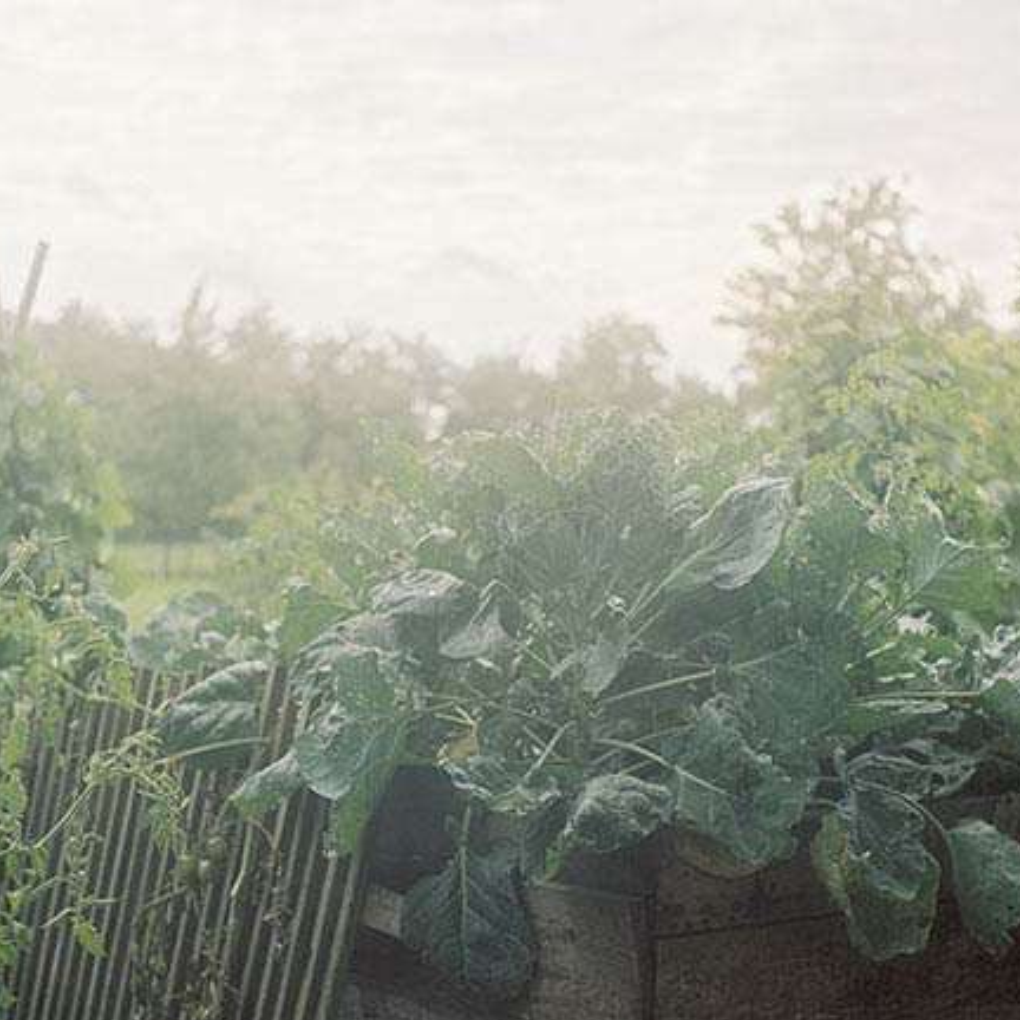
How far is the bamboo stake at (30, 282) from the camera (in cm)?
487.5
